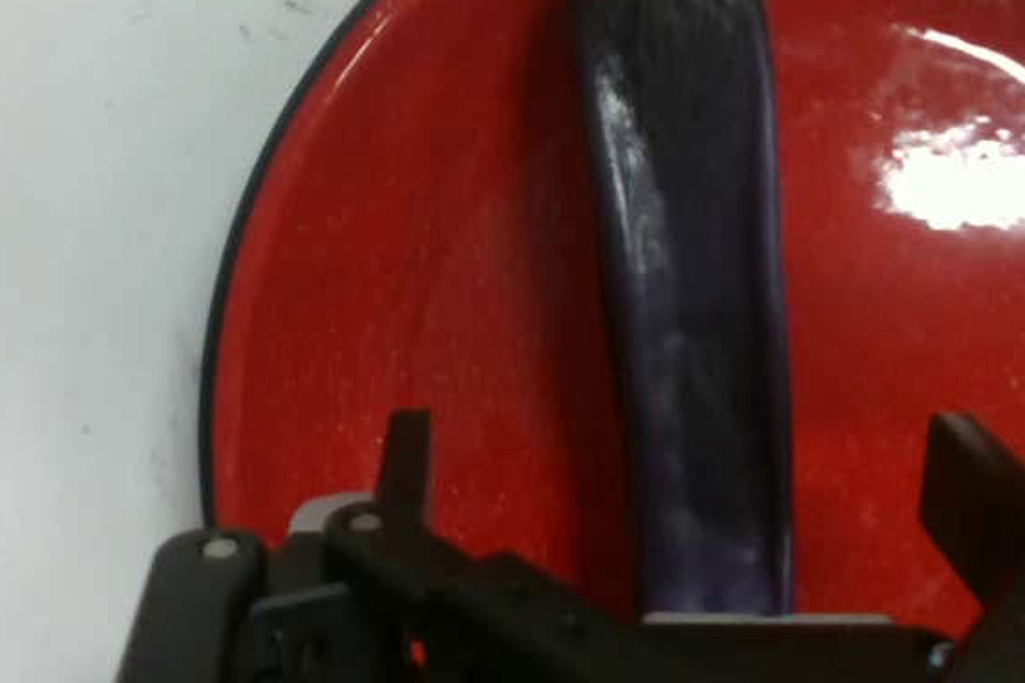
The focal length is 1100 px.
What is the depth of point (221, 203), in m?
0.25
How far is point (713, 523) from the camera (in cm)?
20.2
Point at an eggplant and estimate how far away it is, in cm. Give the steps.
Pixel: (686, 262)
Edges: (605, 272), (780, 252)
Size in pixels = sqrt((780 - 605)^2 + (272 - 252)^2) = 176 px
Actual size ≈ 3.2 cm
Depth = focal length * actual size / size in pixels = 1100 * 3.2 / 176 = 20.0 cm
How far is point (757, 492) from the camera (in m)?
0.20
